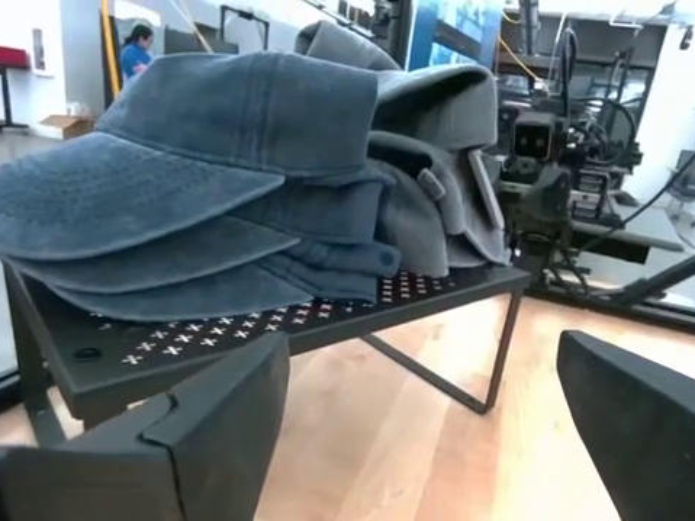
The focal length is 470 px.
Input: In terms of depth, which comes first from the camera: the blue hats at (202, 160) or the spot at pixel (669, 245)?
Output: It looks like the blue hats at (202, 160) is nearer.
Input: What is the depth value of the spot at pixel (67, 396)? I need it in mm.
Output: It's roughly 171 mm from the lens.
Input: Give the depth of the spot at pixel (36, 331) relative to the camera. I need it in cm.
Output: Close to 21.1 cm.
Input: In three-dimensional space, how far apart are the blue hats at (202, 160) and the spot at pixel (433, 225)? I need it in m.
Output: Best guess: 0.133 m.
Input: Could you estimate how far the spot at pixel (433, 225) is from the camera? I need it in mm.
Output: Around 279 mm.
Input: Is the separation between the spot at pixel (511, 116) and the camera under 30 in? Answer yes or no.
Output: Yes.
